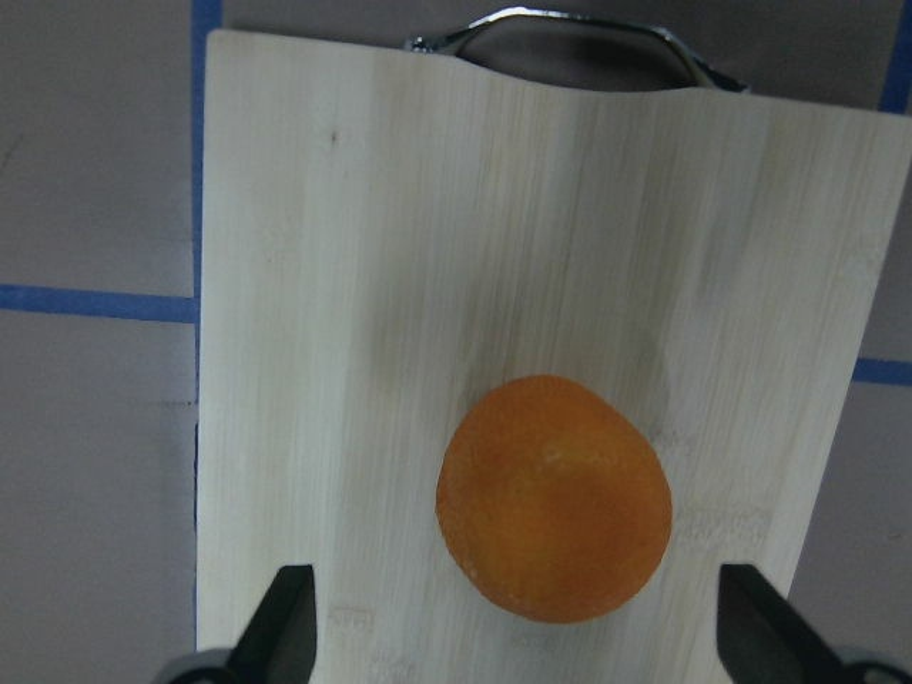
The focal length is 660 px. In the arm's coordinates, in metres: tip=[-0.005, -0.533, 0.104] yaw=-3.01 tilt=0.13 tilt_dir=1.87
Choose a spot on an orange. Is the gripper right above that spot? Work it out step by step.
Orange: pixel (552, 498)
Where the gripper would land: (502, 527)
Error right in the picture ≈ 0.013 m
Error up in the picture ≈ 0.008 m
Picture right, in the arm's axes = (cos(yaw), sin(yaw)) = (cos(-3.01), sin(-3.01)) = (-0.991, -0.131)
Picture up, in the arm's axes = (-sin(yaw), cos(yaw)) = (0.131, -0.991)
Move = error right × picture right + error up × picture up = 0.013 × (-0.991, -0.131) + 0.008 × (0.131, -0.991) = (-0.012, -0.010) m
Goal = tip + move = (-0.005, -0.533) + (-0.012, -0.010) = (-0.017, -0.543) m
Length of the move = √((-0.012)² + (-0.010)²) = 0.016 m
Lined up (within 0.02 m)? 0.016 < 0.02, so yes
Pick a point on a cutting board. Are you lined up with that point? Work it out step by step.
Cutting board: pixel (356, 285)
Where the gripper would land: (502, 527)
Error right in the picture ≈ -0.047 m
Error up in the picture ≈ 0.060 m
Picture right, in the arm's axes = (cos(yaw), sin(yaw)) = (cos(-3.01), sin(-3.01)) = (-0.991, -0.131)
Picture up, in the arm's axes = (-sin(yaw), cos(yaw)) = (0.131, -0.991)
Move = error right × picture right + error up × picture up = -0.047 × (-0.991, -0.131) + 0.060 × (0.131, -0.991) = (0.054, -0.053) m
Goal = tip + move = (-0.005, -0.533) + (0.054, -0.053) = (0.049, -0.586) m
Length of the move = √(0.054² + (-0.053)²) = 0.076 m
Lined up (within 0.02 m)? 0.076 ≥ 0.02, so no
